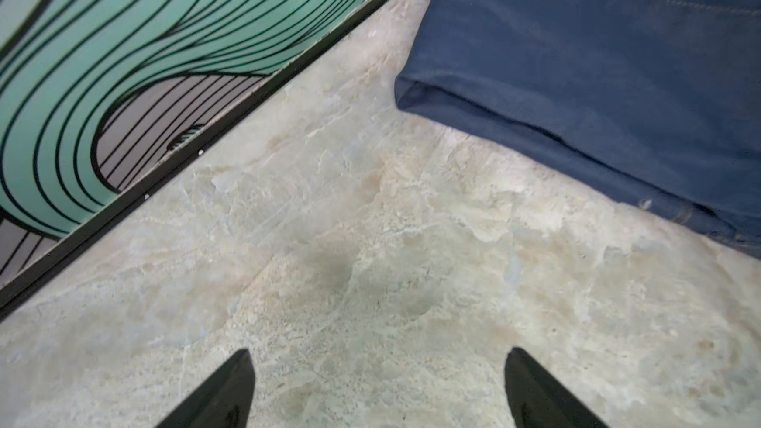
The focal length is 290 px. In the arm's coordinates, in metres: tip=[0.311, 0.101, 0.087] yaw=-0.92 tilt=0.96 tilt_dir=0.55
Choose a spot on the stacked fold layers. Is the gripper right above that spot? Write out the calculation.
Stacked fold layers: pixel (646, 177)
Where the gripper would land: (361, 355)
Gap right in the picture ≈ 0.205 m
Gap up in the picture ≈ 0.108 m
Picture right, in the arm's axes = (cos(yaw), sin(yaw)) = (cos(-0.92), sin(-0.92)) = (0.606, -0.796)
Picture up, in the arm's axes = (-sin(yaw), cos(yaw)) = (0.796, 0.606)
Move = gap right * picture right + gap up * picture up = 0.205 * (0.606, -0.796) + 0.108 * (0.796, 0.606) = (0.210, -0.098) m
Target = tip + move = (0.311, 0.101) + (0.210, -0.098) = (0.521, 0.003) m
Length of the move = sqrt(0.210^2 + (-0.098)^2) = 0.232 m
Lined up (within 0.02 m)? 0.232 >= 0.02, so no
